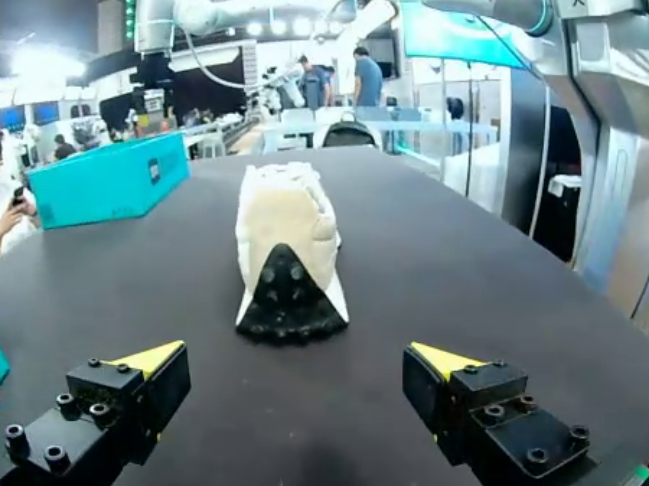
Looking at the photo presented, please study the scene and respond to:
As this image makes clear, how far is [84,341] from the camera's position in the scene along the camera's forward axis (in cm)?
21.2

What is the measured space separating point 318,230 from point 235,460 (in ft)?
0.534

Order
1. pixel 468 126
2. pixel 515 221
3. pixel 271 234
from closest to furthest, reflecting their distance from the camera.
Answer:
pixel 271 234, pixel 515 221, pixel 468 126

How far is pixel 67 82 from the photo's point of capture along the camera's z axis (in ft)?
12.989

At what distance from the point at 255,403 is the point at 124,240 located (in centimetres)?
38.9

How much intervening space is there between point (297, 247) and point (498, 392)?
0.163 meters

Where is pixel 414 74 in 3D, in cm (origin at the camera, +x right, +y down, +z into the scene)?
(157.9, -281.2, 443.3)

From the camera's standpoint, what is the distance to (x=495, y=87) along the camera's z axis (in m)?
2.759

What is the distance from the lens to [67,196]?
0.466 meters

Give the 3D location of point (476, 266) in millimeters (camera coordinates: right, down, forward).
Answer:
(183, 29, 333)

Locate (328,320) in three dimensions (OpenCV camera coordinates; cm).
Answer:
(0.3, 6.0, 23.2)

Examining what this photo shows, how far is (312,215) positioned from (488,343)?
0.591ft

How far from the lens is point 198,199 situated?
0.606 meters

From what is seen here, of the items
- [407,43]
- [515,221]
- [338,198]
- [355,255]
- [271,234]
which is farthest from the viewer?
[515,221]

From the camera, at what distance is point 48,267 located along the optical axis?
0.332 meters

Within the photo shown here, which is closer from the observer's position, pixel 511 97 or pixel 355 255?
pixel 355 255

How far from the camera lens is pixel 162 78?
0.612 metres

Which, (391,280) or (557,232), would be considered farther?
(557,232)

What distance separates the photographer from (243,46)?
541.6 cm

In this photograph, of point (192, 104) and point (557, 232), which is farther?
point (192, 104)

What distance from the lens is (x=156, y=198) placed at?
0.589 m

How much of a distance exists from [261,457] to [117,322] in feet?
0.660

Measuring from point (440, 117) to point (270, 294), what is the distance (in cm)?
253.0
